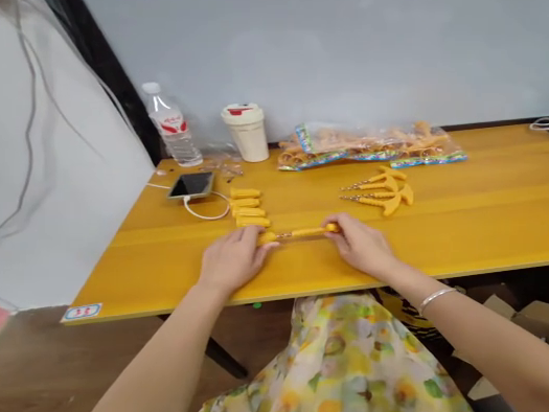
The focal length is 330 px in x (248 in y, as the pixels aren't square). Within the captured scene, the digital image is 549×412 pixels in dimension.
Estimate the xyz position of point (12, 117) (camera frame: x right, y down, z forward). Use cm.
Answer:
(-51.5, -22.6, 82.1)

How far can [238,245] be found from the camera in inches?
17.99

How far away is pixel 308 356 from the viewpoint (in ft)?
1.483

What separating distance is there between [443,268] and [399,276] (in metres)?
0.130

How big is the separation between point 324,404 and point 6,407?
126.4cm

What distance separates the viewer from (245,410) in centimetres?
52.6

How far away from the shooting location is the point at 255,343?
1.147 metres

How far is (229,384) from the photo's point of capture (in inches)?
39.94

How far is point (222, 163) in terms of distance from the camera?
0.822 metres

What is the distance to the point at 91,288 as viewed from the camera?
1.755 feet

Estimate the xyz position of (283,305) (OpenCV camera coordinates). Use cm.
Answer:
(3.0, 49.0, 118.9)

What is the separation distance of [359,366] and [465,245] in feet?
0.955

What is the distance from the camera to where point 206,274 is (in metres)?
0.448

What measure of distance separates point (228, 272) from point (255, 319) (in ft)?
2.923

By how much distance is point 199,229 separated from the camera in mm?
648

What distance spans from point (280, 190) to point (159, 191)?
25.9 centimetres

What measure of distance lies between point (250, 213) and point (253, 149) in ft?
0.884

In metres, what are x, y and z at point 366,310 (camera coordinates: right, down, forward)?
(0.148, 0.227, 0.500)
